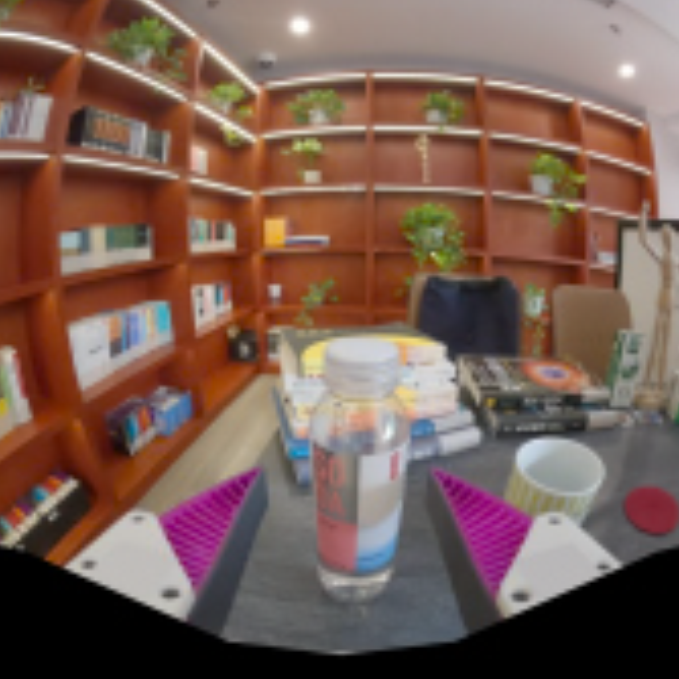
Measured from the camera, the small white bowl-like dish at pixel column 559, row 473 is 0.24 meters away.
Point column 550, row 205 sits 2.04 meters from the camera.
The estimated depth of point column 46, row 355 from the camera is 0.94 meters.
